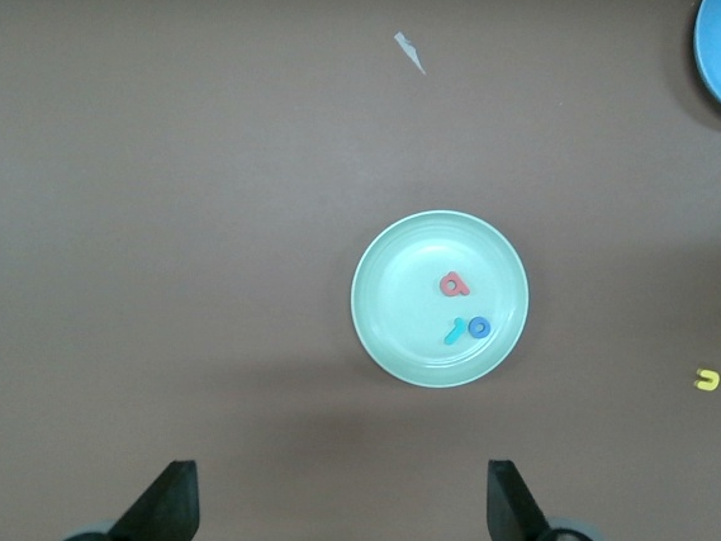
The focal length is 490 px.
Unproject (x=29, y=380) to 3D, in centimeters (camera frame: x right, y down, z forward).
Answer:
(-38.1, 12.7, 56.9)

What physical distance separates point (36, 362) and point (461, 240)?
1.666ft

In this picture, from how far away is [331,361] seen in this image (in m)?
0.568

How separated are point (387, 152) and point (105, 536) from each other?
49.8 cm

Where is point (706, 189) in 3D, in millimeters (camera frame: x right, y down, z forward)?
(405, -95, 561)

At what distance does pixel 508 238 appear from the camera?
56.3 cm

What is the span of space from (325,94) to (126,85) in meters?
0.221

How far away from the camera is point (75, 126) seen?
55.8 cm

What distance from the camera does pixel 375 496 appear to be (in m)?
0.573

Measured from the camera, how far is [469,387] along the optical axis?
57.0 centimetres

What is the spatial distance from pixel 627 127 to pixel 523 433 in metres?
0.377

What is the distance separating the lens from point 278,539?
1.887 feet

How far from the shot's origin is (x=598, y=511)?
574mm

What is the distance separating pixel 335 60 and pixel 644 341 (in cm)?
48.5

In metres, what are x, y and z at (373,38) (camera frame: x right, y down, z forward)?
(0.014, -0.259, 0.554)

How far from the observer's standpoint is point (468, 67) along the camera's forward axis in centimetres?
55.5

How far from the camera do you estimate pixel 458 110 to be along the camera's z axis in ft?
1.828

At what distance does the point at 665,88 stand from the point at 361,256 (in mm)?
400
